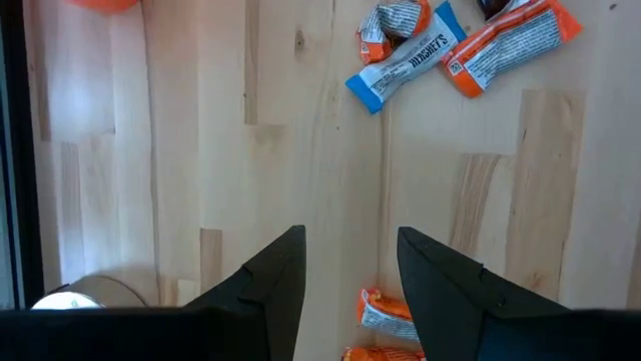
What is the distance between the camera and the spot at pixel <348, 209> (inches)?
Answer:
The spot at pixel <348, 209> sits about 10.7 inches away.
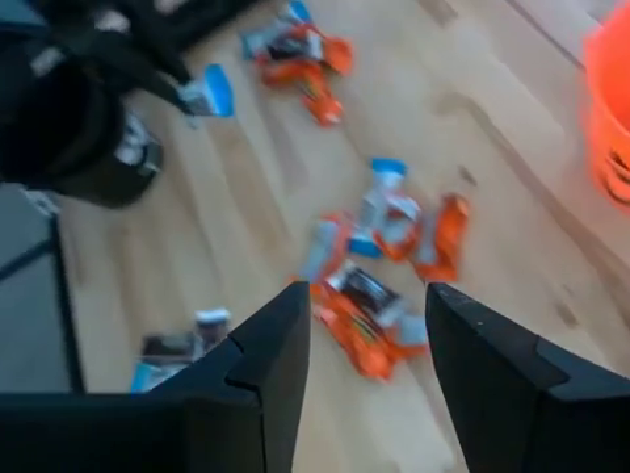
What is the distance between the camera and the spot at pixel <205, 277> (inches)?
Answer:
The spot at pixel <205, 277> sits about 17.8 inches away.
